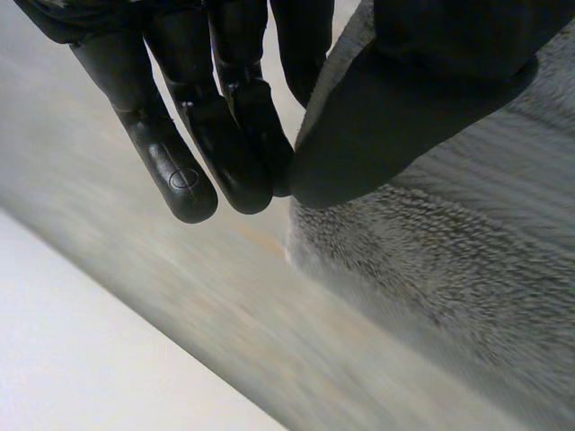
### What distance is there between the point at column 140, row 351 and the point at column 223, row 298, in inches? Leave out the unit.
6.4

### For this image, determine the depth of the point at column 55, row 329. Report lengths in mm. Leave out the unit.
574

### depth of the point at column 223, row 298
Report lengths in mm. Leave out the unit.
577

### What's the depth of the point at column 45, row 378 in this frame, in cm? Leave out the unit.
52.4

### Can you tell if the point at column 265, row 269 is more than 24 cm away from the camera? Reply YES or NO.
YES

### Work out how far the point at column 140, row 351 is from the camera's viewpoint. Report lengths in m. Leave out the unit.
0.576

